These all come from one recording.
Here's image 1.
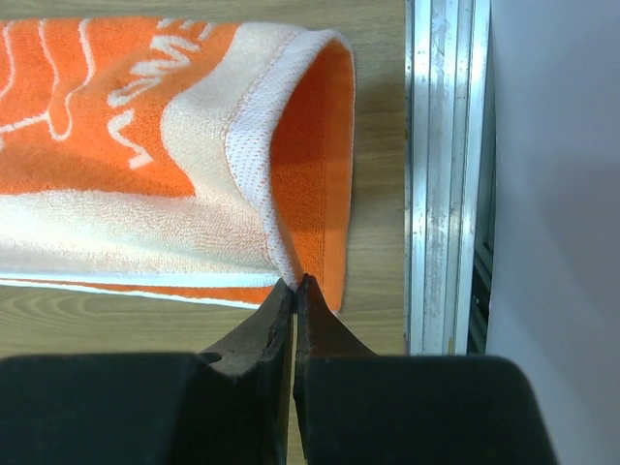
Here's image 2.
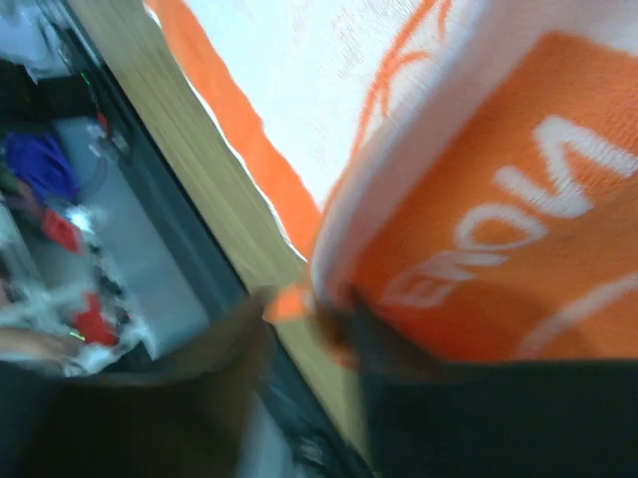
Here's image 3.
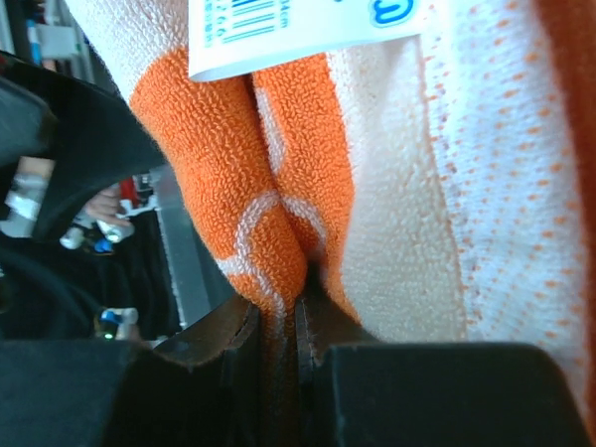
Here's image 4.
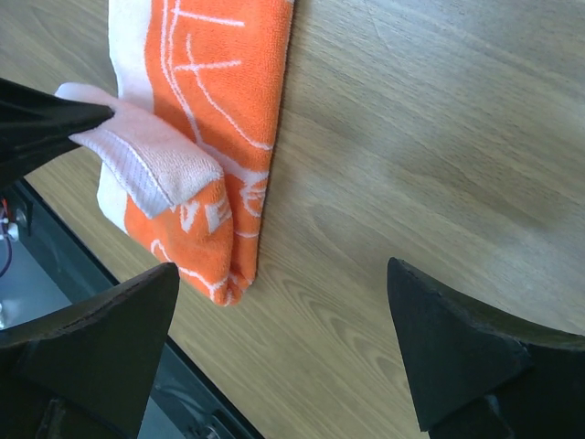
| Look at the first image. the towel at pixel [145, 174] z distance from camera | 0.19 m |
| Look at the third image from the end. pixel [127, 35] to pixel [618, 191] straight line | 0.44 m |
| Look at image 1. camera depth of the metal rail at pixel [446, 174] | 0.25 m |
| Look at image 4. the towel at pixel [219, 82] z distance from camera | 0.24 m |
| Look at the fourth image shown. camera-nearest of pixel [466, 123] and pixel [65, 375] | pixel [65, 375] |
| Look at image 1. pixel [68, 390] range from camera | 0.03 m |
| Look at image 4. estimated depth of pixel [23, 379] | 0.07 m |
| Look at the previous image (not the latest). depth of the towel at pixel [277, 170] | 0.11 m |
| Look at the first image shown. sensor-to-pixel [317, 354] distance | 0.08 m |
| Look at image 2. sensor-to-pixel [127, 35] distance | 0.39 m |
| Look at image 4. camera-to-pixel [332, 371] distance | 0.28 m |
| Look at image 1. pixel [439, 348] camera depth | 0.29 m |
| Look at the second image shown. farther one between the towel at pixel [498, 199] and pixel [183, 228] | pixel [183, 228] |
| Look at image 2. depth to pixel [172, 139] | 0.40 m |
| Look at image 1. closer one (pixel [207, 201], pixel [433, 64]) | pixel [207, 201] |
